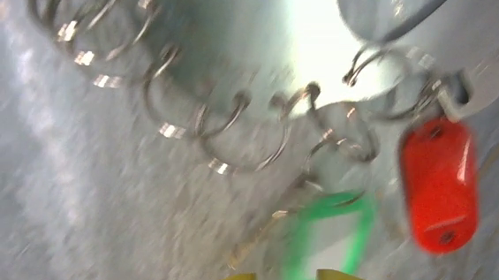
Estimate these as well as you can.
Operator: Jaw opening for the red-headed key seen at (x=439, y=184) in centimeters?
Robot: 2.3 cm.
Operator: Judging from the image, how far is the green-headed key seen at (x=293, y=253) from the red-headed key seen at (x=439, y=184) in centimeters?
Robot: 5.0 cm.
